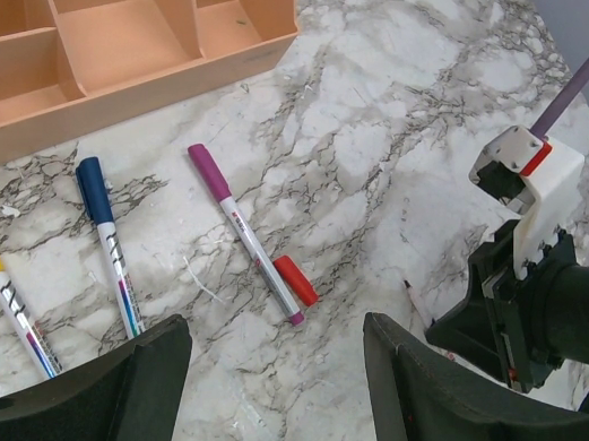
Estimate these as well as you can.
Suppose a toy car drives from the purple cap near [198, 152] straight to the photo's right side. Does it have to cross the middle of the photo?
yes
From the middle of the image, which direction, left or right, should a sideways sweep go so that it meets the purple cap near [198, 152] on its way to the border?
left
